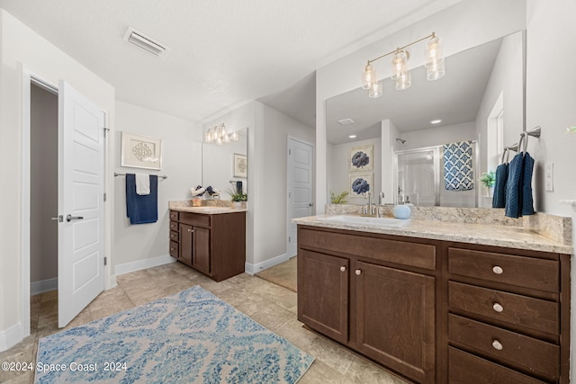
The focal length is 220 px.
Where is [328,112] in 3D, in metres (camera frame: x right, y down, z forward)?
(0.41, -0.80, 2.18)

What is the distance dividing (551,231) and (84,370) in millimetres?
2659

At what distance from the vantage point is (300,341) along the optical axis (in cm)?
161

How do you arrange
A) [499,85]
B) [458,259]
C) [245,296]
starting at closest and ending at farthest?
[458,259], [499,85], [245,296]

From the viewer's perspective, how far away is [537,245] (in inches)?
34.3

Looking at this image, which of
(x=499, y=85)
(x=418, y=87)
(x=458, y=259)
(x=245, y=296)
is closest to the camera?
(x=458, y=259)

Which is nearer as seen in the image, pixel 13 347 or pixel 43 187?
pixel 13 347

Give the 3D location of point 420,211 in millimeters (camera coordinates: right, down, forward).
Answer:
(1025, 153, 1663)

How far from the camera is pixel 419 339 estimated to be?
1.16 metres

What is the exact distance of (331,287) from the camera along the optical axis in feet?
5.01

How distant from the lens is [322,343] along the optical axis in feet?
5.22

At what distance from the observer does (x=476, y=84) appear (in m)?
1.46

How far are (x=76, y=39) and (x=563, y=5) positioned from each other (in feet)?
10.4

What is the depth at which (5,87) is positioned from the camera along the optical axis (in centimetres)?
156

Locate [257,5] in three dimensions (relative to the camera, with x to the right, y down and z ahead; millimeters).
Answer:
(-216, -1333, 1541)

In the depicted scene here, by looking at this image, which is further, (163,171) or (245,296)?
(163,171)

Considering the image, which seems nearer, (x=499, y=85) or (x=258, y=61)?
(x=499, y=85)

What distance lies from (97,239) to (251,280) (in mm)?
1751

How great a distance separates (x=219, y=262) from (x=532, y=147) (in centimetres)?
296

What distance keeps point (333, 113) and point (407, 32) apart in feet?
2.68

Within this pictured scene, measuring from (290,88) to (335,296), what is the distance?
2377 millimetres

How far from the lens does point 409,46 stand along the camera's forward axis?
1680mm

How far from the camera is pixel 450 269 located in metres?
1.07
